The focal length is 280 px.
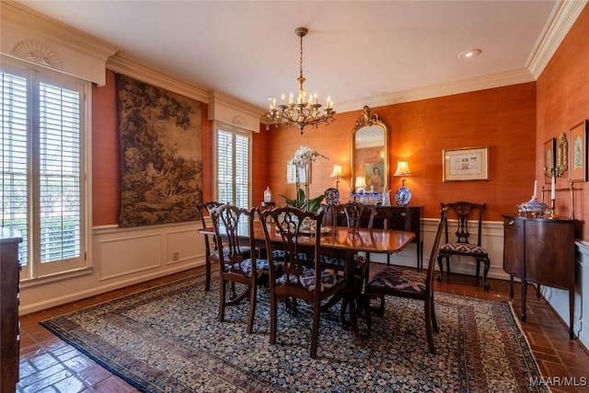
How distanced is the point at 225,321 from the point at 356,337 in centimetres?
113

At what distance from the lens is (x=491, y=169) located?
12.5 feet

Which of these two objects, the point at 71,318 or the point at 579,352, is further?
the point at 71,318

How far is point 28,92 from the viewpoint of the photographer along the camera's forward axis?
2.63 m

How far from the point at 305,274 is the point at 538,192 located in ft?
10.5

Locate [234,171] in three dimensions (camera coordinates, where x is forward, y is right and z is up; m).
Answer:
(4.99, -1.07, 0.44)

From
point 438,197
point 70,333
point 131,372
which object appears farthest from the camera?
point 438,197

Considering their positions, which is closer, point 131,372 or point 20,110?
point 131,372

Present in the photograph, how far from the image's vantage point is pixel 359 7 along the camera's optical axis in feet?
7.82

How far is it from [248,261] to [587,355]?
103 inches

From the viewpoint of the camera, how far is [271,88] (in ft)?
14.2

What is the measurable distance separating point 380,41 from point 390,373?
296 centimetres

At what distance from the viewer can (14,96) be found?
2.54 meters

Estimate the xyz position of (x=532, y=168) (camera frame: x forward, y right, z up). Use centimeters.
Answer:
(358, 303, 35)

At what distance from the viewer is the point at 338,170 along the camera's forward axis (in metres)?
4.84

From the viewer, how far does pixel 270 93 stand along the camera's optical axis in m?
4.54

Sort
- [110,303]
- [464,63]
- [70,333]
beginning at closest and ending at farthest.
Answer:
1. [70,333]
2. [110,303]
3. [464,63]

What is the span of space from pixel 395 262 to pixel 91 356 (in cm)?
391

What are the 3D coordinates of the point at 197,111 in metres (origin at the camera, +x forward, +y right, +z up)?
(4.33, -1.49, 1.30)

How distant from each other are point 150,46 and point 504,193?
4.69 m

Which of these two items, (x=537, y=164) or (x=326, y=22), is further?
(x=537, y=164)

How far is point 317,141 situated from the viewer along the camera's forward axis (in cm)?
522

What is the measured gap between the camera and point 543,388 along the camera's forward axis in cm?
164
